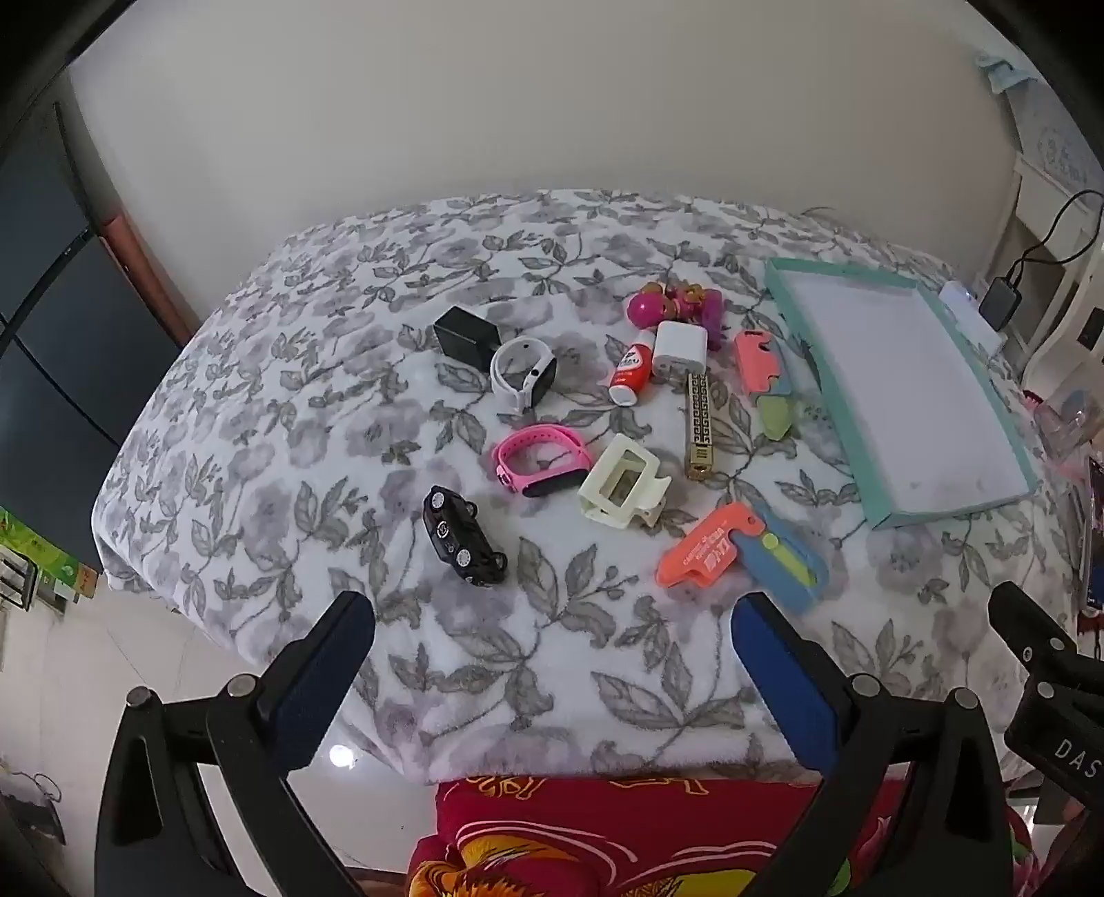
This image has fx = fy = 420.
Question: From this vantage point, how far off is the floral blanket @ column 270, row 481?
Answer: 32.3 centimetres

Question: What is the distance between the white watch @ column 542, row 372 and the floral blanket @ column 270, row 481, measured point to point?
Answer: 26.1 centimetres

Question: In the real world, how wide is the black toy car @ column 457, row 540?
Answer: 3.1 centimetres

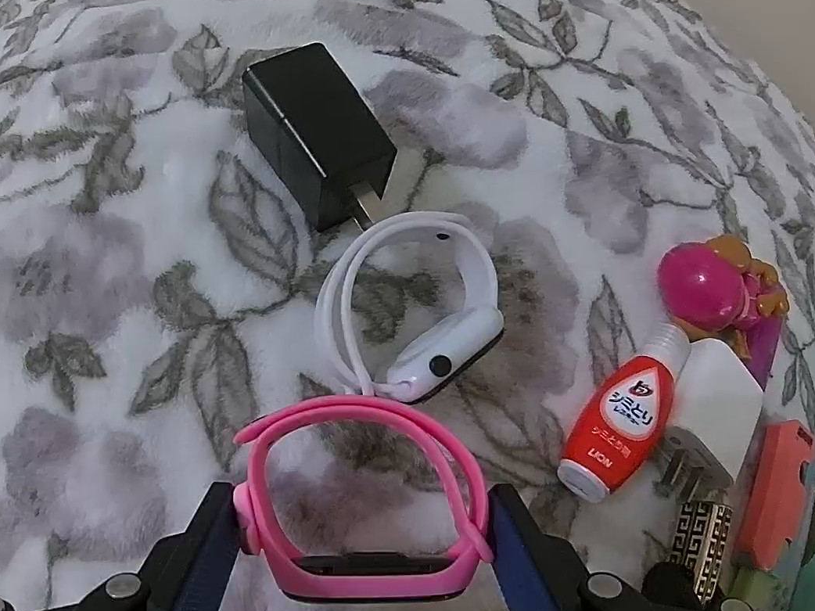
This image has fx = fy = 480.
Question: From this vantage point, how far off is the black charger block @ column 310, row 123?
Answer: 12.8 centimetres

Question: What is the distance between the pink smartwatch @ column 353, row 575 and the floral blanket @ column 28, row 274, measured point to point?
Answer: 15.2 centimetres

Question: In the real world, how wide is the pink smartwatch @ column 353, row 575?
Answer: 6.0 centimetres

